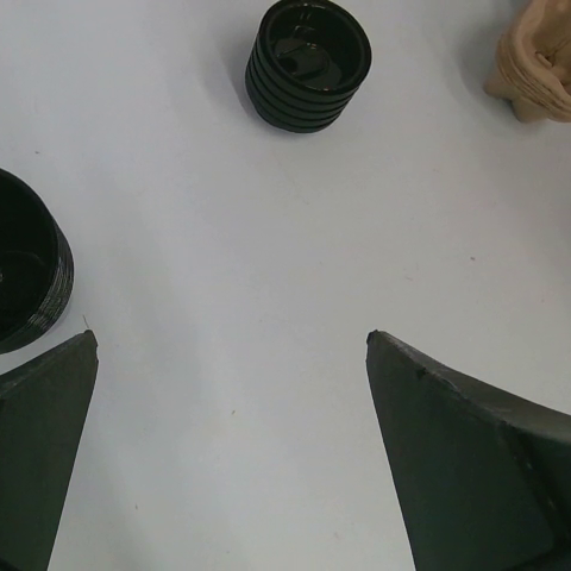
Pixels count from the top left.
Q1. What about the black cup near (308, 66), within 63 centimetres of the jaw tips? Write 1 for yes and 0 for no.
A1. 1

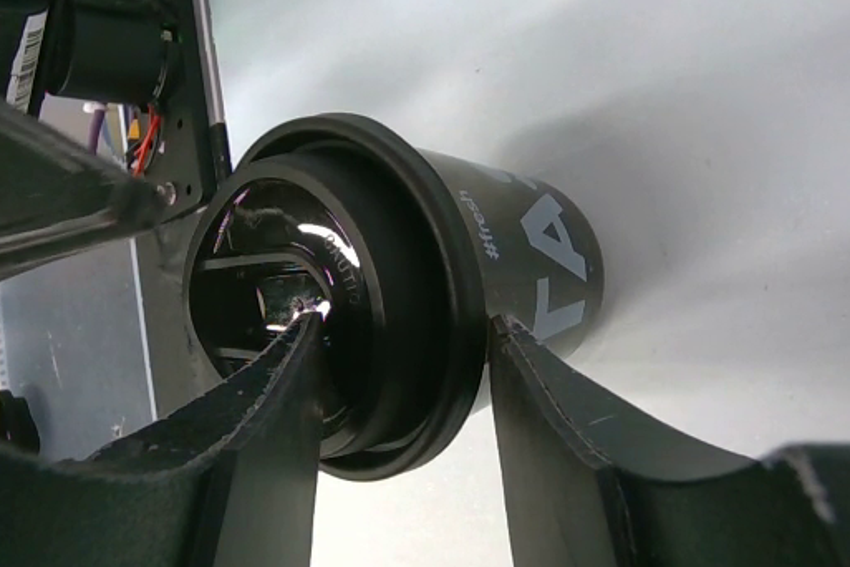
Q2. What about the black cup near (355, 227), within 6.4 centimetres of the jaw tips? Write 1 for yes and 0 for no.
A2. 1

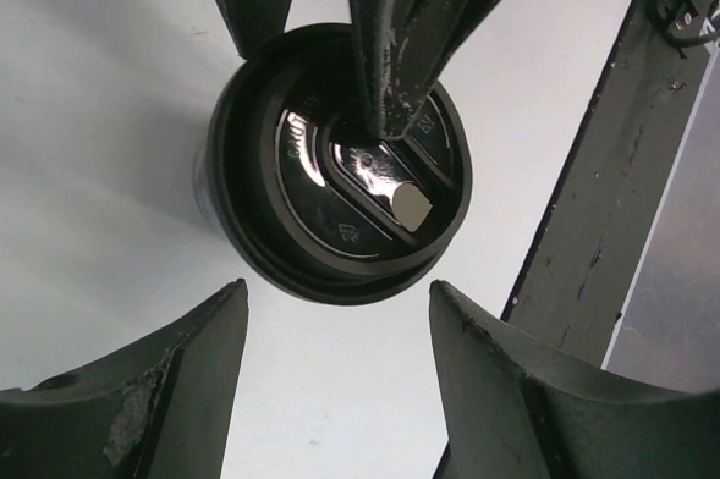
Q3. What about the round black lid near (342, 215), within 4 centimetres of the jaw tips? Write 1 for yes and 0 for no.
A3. 1

